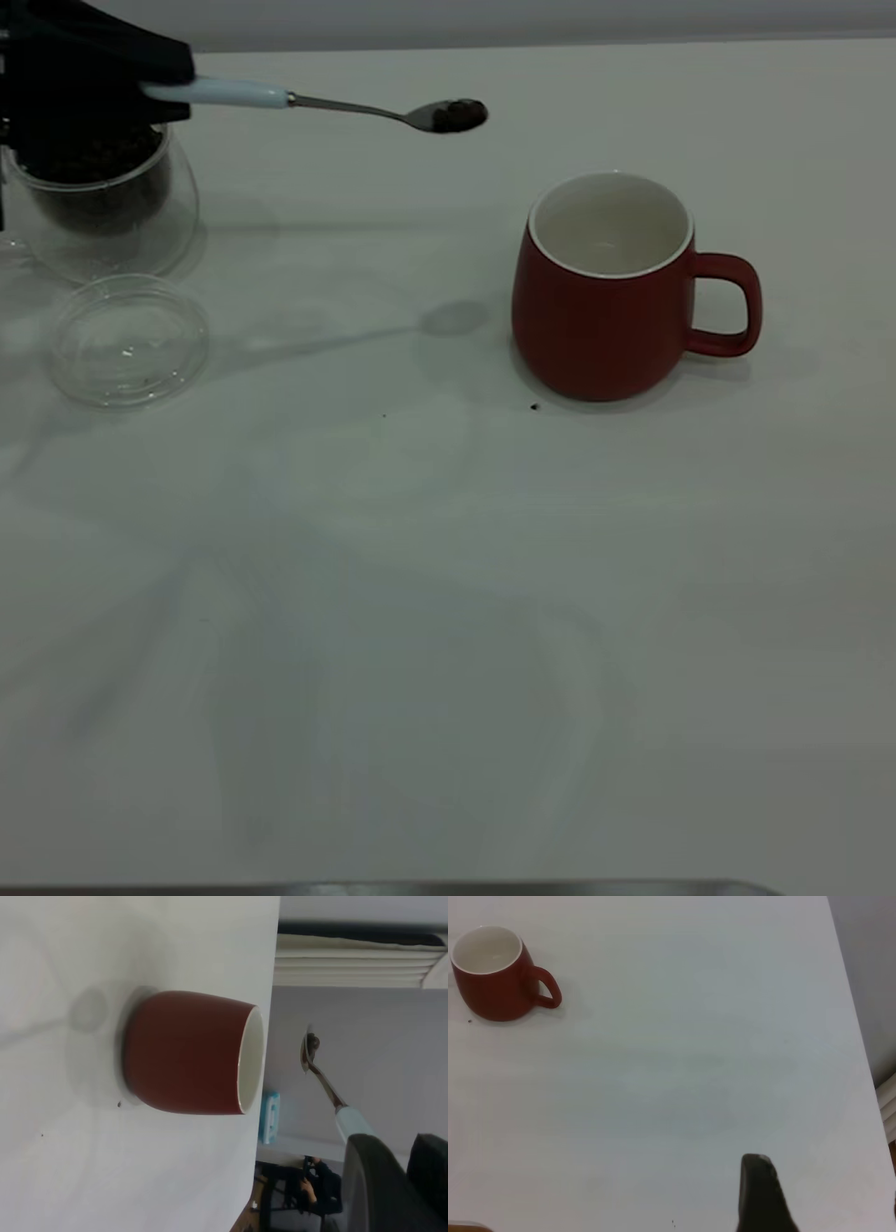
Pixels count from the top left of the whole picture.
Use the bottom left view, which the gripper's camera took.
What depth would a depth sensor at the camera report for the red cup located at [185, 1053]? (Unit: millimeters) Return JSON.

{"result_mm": 289}

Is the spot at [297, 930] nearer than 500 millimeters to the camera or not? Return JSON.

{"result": false}

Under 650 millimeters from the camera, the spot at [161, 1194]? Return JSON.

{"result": true}

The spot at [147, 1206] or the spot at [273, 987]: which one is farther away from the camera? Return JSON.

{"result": "spot at [273, 987]"}

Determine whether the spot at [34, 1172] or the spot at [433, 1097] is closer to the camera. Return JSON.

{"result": "spot at [34, 1172]"}

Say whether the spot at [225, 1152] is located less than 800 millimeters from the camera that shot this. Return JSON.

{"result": true}

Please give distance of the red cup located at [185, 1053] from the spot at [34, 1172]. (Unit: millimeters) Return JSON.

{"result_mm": 115}

